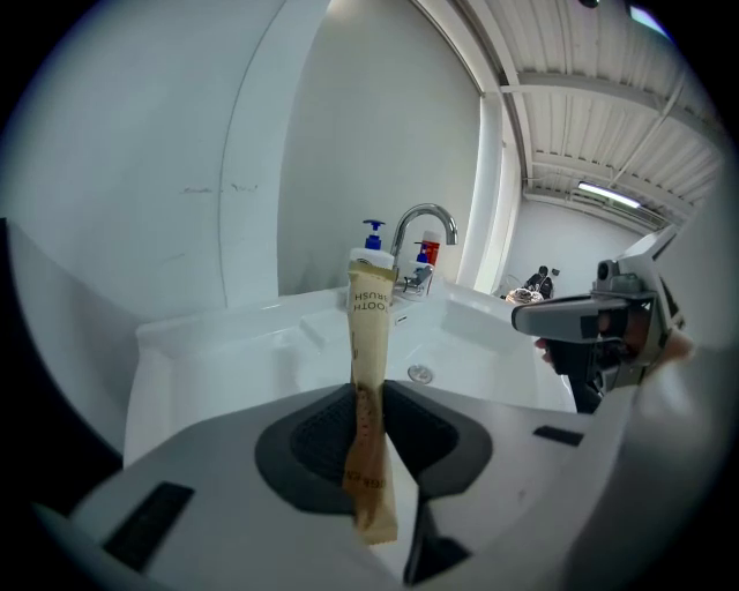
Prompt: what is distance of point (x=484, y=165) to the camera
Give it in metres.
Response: 1.131 metres

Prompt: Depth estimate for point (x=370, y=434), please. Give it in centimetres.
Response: 9.8 centimetres

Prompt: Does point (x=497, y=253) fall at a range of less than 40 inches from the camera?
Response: No

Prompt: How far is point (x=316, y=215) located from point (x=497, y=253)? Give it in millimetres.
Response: 2363 millimetres

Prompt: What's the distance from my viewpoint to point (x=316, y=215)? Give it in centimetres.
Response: 45.2 centimetres

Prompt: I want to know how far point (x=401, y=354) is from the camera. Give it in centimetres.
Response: 45.4 centimetres

